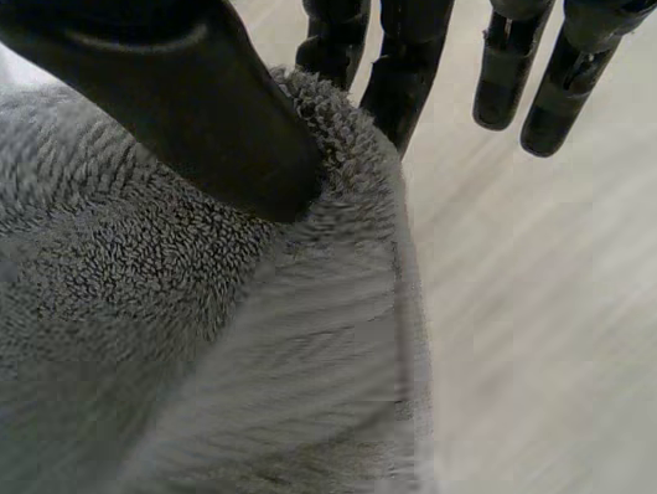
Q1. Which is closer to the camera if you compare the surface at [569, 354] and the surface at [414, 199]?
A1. surface at [569, 354]

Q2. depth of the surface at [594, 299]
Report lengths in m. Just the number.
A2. 0.505

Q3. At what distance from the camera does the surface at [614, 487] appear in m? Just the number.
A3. 0.446

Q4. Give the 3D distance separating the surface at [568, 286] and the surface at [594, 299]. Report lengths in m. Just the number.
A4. 0.029

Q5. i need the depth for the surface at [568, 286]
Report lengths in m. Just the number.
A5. 0.519

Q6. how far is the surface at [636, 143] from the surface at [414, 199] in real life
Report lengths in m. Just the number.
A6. 0.259

